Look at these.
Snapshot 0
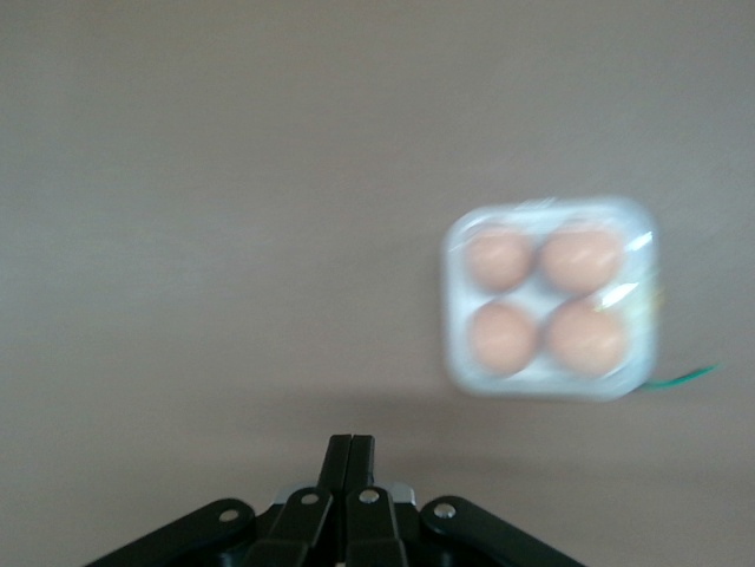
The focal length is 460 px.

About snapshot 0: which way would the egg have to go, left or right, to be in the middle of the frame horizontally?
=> left
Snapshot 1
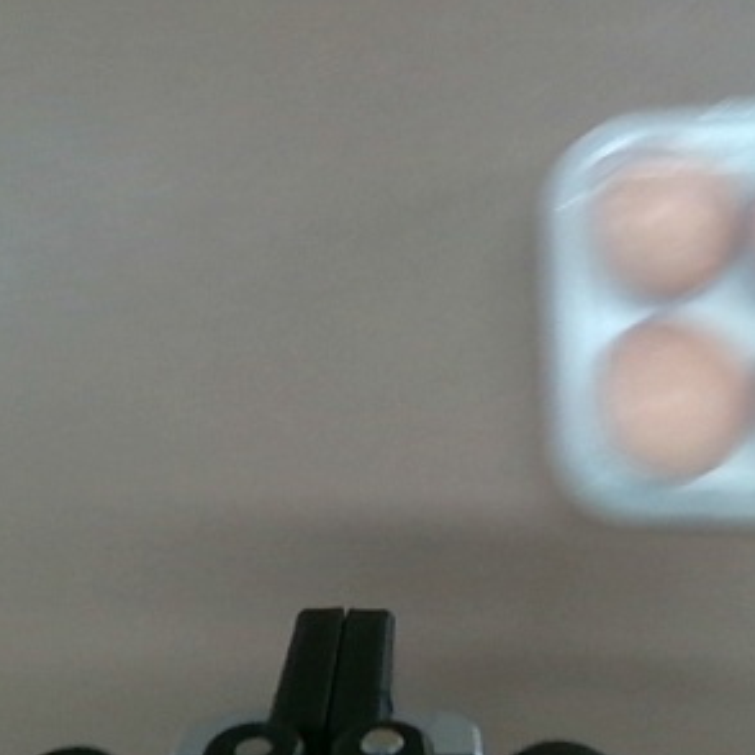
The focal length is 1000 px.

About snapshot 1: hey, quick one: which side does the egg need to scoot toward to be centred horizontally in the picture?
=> left
